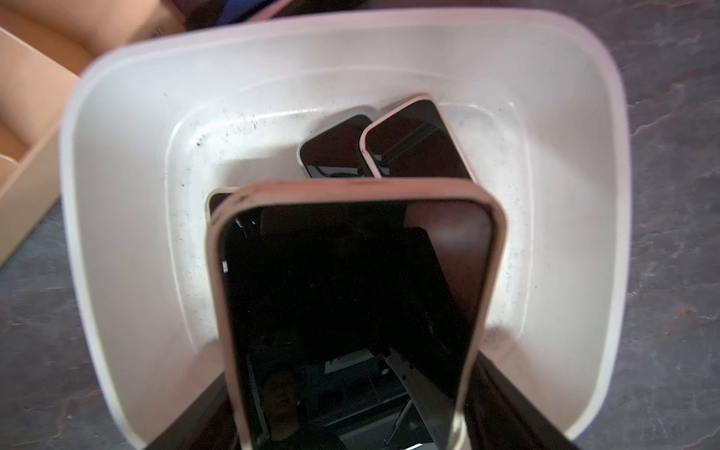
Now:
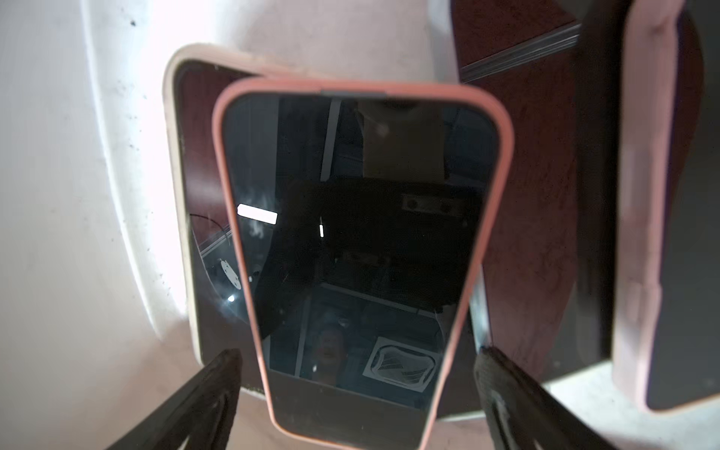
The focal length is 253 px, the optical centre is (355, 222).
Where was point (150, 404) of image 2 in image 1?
[197, 390]
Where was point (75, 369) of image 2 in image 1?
[157, 366]
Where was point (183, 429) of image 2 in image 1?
on the gripper
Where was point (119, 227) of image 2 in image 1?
[174, 283]
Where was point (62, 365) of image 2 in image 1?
[151, 362]
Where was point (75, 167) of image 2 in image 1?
[157, 253]
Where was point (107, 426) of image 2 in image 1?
[175, 402]
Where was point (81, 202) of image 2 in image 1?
[159, 270]
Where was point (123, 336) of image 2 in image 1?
[178, 350]
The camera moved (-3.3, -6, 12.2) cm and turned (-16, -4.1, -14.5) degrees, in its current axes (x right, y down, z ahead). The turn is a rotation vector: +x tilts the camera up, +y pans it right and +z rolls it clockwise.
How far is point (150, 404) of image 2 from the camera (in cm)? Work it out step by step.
In image 1: (197, 390)
Lens distortion: small, but non-square pixels can throw off triangulation
Estimated depth ≈ 14.0 cm
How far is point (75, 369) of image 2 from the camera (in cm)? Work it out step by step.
In image 1: (157, 366)
Lens distortion: small, but non-square pixels can throw off triangulation
Estimated depth ≈ 12.0 cm
